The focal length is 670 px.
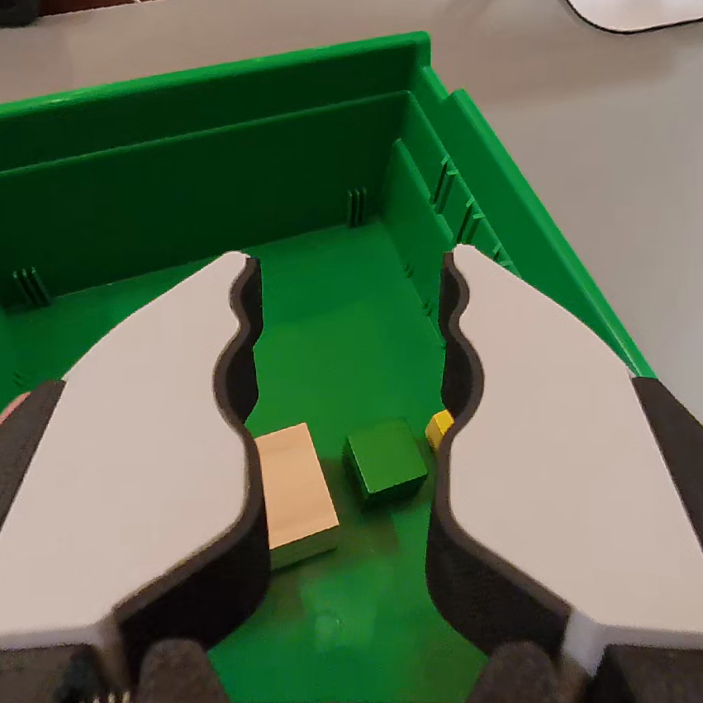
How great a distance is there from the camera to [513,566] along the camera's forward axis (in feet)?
0.226

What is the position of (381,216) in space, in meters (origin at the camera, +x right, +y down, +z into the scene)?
(0.016, -0.071, 0.341)

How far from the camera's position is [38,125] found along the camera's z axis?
0.235 metres

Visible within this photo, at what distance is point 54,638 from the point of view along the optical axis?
65 mm

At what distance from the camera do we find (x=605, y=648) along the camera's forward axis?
0.064 m

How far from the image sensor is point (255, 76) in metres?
0.249

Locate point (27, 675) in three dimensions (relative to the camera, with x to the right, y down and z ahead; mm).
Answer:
(-29, 29, 62)

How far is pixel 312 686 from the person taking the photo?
245 mm

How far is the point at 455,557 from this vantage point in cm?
7.2

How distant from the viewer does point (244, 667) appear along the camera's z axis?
246mm

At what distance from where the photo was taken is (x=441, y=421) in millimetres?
272
